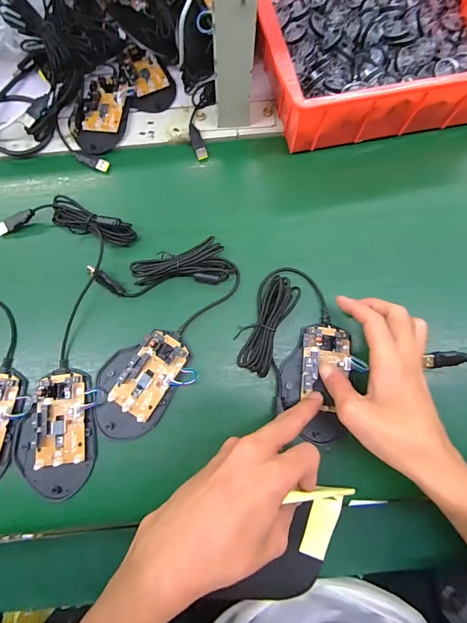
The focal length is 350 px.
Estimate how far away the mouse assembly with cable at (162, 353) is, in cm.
34.8
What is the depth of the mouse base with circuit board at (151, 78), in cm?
45.0
